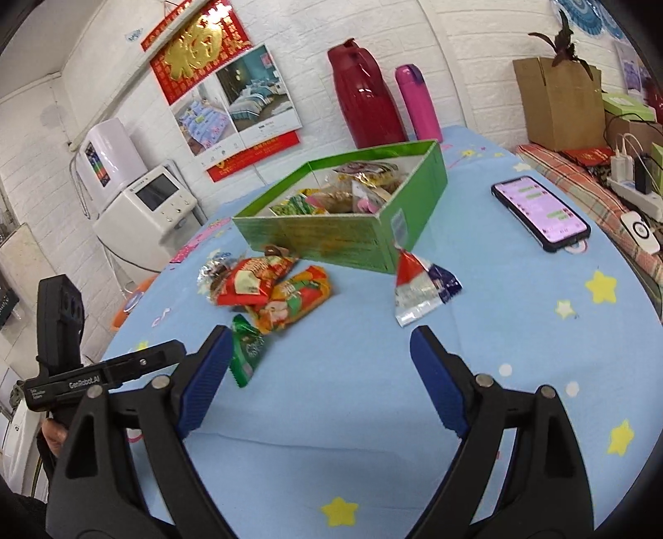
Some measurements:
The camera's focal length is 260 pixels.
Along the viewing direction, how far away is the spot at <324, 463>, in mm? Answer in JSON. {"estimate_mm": 131}
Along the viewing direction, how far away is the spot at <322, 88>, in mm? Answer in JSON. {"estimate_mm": 585}
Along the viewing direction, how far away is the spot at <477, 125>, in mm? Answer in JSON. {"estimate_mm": 546}
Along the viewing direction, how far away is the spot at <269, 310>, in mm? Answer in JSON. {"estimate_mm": 242}
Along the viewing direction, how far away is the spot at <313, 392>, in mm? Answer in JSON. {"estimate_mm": 181}
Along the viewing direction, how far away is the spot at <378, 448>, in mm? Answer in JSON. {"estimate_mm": 127}
